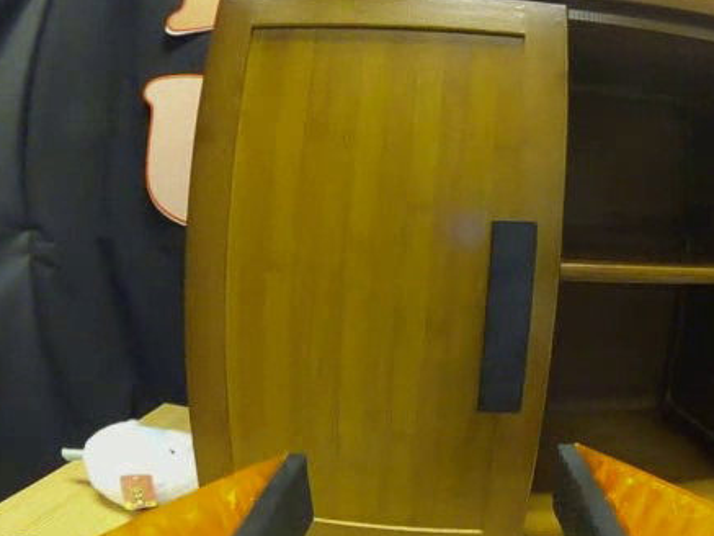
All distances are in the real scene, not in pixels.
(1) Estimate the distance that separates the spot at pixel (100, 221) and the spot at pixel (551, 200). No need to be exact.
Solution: 0.92m
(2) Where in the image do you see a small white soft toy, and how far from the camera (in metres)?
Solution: (136, 463), 0.53m
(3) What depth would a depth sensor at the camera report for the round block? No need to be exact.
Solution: I'd need a view that shows the round block, and this one doesn't.
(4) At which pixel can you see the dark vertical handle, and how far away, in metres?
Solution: (507, 316), 0.34m
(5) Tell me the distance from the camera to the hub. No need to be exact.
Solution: I can't answer that: there isn't a hub in the photo.
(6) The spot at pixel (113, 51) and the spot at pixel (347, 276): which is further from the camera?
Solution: the spot at pixel (113, 51)
